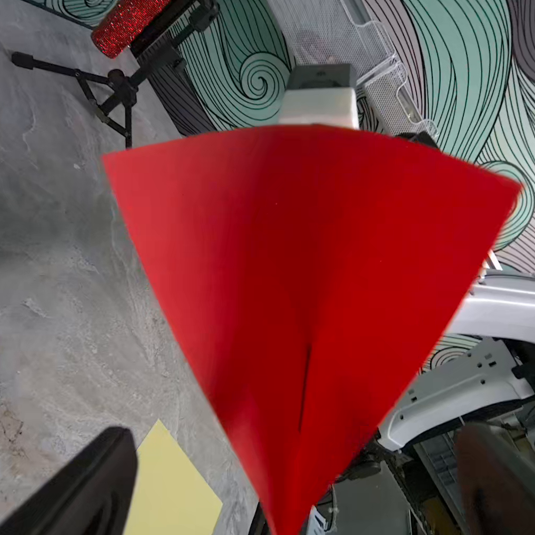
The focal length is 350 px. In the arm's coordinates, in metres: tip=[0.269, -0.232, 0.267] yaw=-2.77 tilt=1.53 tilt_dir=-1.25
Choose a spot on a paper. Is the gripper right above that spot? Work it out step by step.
Paper: at (176, 505)
Spot straight below the gripper: (295, 442)
Offset right in the image ≈ 0.165 m, ignoring height (the point only appears left of the landing spot because of the viewpoint)
Offset up in the image ≈ 0.123 m, ignoring height (the point only appears below the landing spot because of the viewpoint)
Image right, in the arm's axes = (cos(yaw), sin(yaw)) = (cos(-2.77), sin(-2.77)) = (-0.932, -0.363)
Image up, in the arm's axes = (-sin(yaw), cos(yaw)) = (0.363, -0.932)
Move = offset right × image right + offset up × image up = 0.165 × (-0.932, -0.363) + 0.123 × (0.363, -0.932) = (-0.109, -0.175) m
New position = tip + move = (0.269, -0.232) + (-0.109, -0.175) = (0.160, -0.407) m
Length of the move = √((-0.109)² + (-0.175)²) = 0.206 m
Lined up (within 0.02 m)? 0.206 ≥ 0.02, so no
